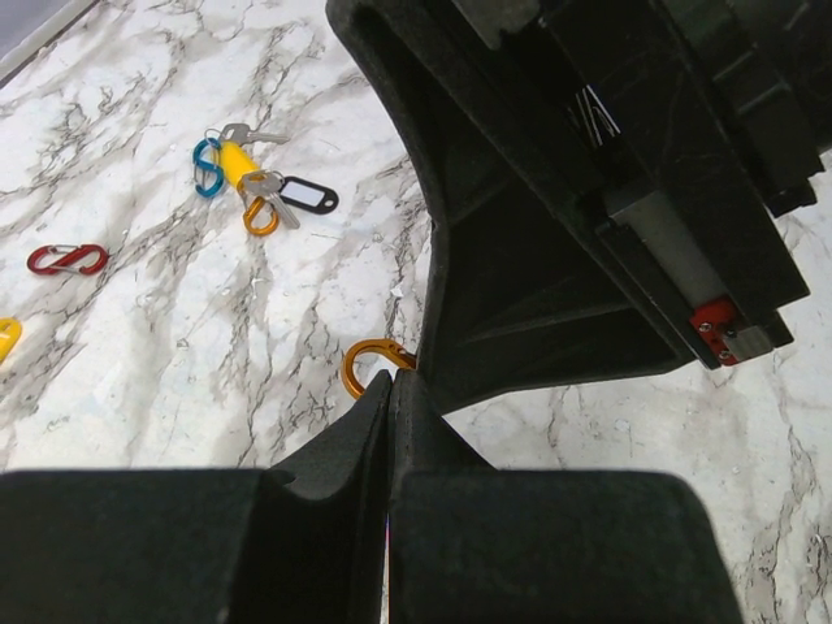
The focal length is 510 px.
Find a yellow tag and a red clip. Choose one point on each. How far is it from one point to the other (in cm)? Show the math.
Yellow tag: pixel (9, 325), depth ≈ 31.5 cm
Red clip: pixel (73, 254), depth ≈ 33.5 cm
Gap in the image plane ≈ 5.4 cm
Depth gap = 33.5 − 31.5 = 2.0 cm
Distance = √(gap in the image plane² + depth gap²) = √(5.4² + 2.0²) = 5.8 cm
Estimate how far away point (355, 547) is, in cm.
5.4
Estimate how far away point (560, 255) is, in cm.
11.0
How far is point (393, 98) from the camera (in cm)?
7.8
